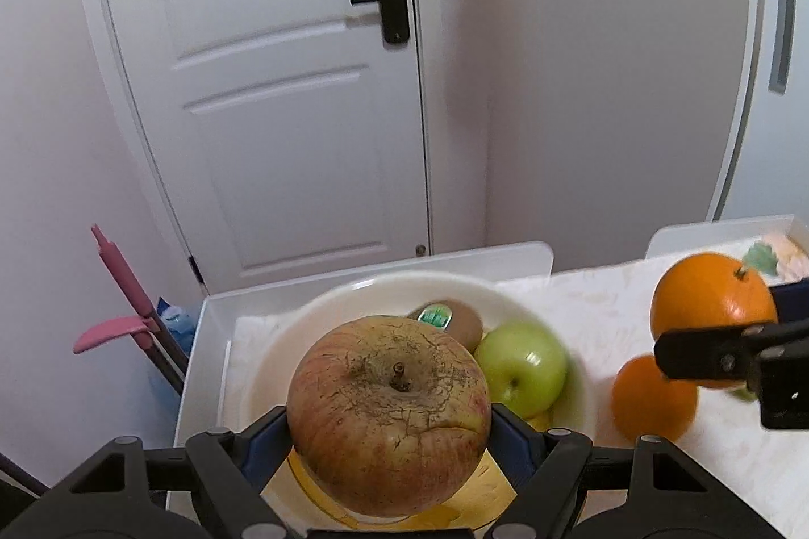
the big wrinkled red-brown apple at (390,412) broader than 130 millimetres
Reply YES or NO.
NO
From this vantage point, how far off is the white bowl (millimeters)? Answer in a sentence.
The depth is 266 millimetres.
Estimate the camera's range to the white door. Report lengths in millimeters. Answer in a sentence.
It's roughly 963 millimetres from the lens.
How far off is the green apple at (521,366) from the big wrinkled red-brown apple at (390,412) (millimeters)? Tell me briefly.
120 millimetres
